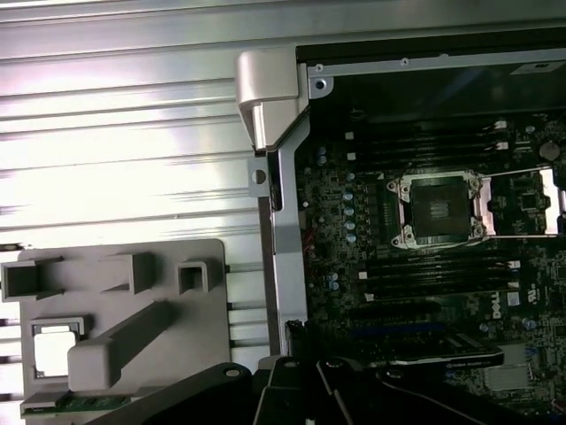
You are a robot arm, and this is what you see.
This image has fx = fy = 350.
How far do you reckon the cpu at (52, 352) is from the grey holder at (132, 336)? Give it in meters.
~0.141 m
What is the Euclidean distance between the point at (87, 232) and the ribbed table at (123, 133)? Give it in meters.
~0.112 m
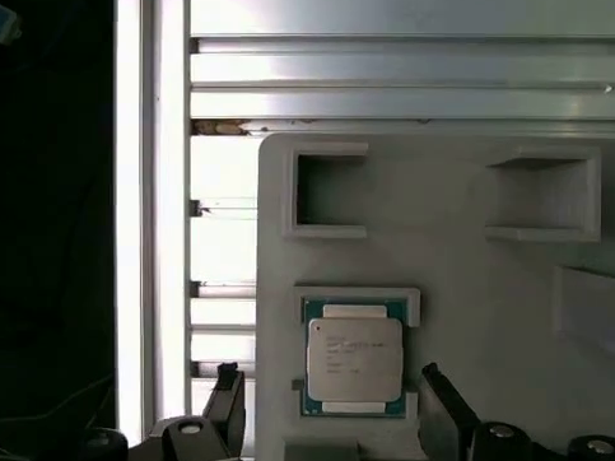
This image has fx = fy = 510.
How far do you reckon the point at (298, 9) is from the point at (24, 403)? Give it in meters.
~1.159 m
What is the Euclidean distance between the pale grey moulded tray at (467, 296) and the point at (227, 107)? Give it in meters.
~0.147 m
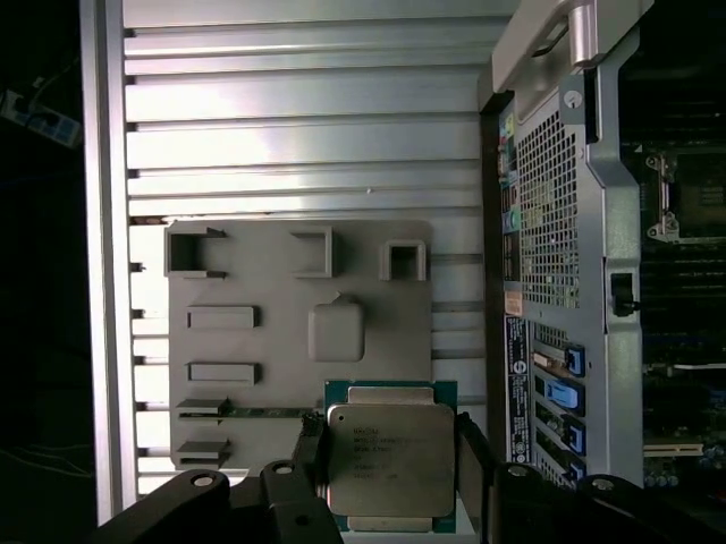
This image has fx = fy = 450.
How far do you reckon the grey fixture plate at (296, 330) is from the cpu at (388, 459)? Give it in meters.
~0.231 m
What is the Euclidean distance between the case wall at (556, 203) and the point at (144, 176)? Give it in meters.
~0.324 m
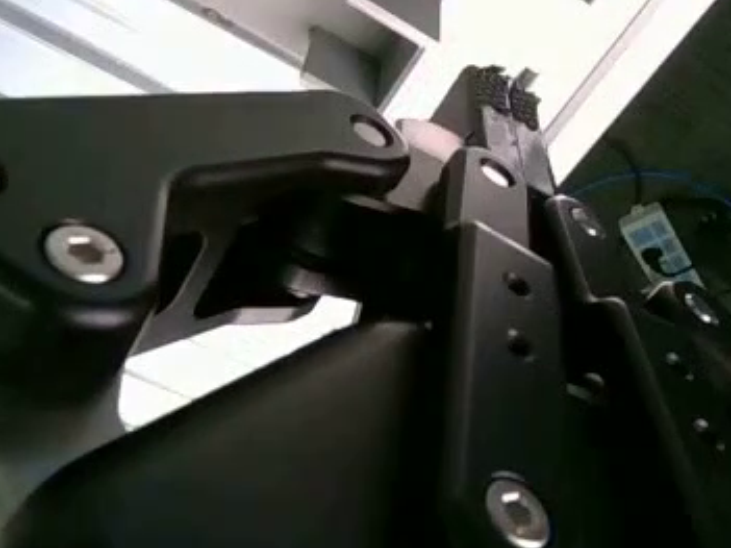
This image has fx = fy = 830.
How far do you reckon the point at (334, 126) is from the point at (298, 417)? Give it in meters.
~0.052 m
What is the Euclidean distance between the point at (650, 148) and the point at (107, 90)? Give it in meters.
~1.047 m
